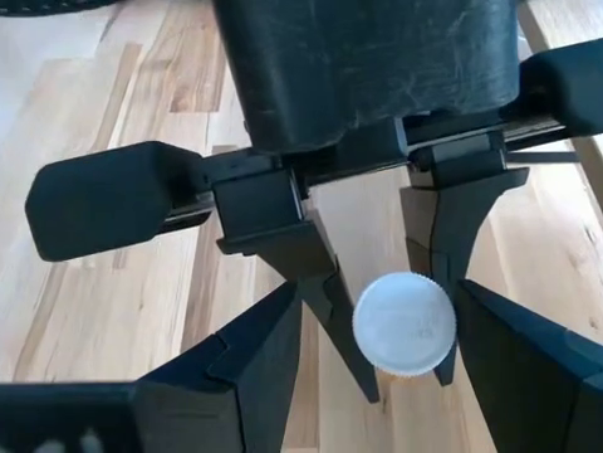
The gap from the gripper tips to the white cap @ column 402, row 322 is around 1.0 centimeters.
